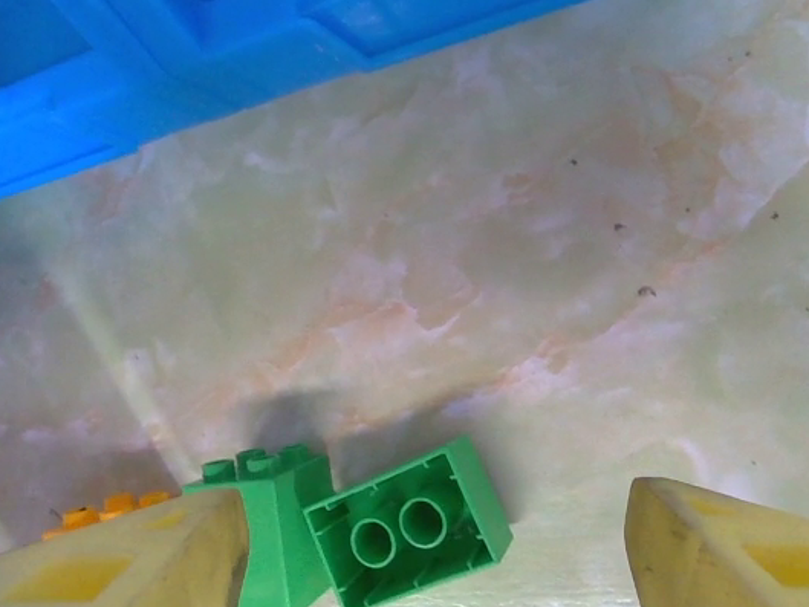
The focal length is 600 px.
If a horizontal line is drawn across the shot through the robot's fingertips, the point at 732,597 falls below it.
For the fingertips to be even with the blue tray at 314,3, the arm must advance 8 centimetres.
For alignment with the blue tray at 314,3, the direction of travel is left.
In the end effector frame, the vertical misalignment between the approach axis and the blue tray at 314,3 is 7 centimetres up.
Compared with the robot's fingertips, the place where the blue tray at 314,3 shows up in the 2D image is higher.
